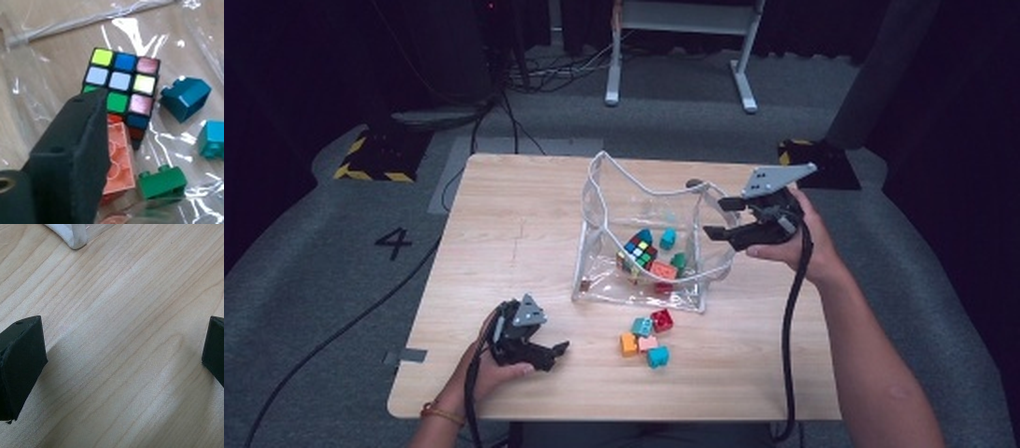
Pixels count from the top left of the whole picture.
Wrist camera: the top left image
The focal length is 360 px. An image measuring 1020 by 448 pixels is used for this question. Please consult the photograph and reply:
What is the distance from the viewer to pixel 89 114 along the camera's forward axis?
87 millimetres

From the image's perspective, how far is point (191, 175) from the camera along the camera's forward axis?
30.4 centimetres

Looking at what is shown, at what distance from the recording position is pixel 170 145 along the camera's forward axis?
0.315 m

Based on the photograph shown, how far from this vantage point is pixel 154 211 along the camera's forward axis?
288 mm

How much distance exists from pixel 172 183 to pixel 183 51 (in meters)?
0.162

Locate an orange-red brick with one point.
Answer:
(117, 157)

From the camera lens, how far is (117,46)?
1.197ft

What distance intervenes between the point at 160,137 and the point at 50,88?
11.1 centimetres

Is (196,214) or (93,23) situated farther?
(93,23)

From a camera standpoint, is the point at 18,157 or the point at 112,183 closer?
the point at 112,183

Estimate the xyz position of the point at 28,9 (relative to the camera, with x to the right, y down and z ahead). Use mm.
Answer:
(-85, -108, 386)

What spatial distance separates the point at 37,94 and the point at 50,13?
9.8 centimetres

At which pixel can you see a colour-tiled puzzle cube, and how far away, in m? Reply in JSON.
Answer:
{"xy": [122, 83], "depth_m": 0.278}

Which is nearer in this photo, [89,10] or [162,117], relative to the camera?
[162,117]

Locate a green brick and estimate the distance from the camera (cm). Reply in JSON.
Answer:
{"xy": [162, 181], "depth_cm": 25.6}

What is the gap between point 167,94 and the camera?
0.316 metres

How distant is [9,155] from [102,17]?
16.8 centimetres

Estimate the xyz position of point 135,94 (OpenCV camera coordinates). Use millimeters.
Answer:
(19, -13, 274)

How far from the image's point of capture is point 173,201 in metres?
0.290

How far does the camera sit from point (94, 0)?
394mm
